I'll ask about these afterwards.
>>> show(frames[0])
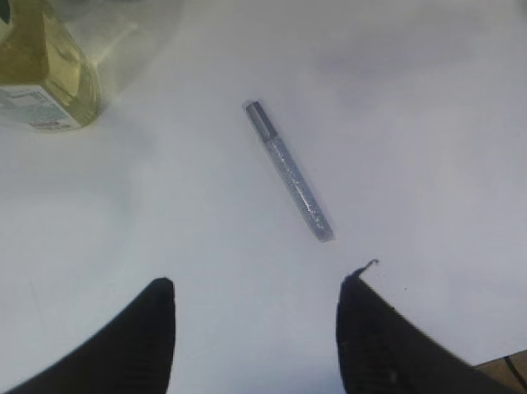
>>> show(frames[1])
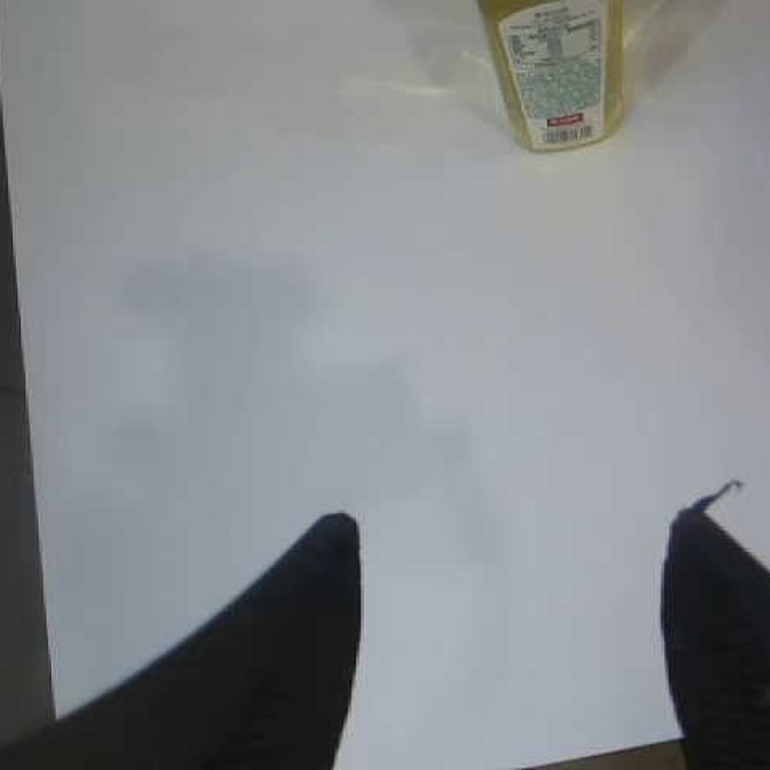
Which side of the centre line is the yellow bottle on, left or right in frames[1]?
Right.
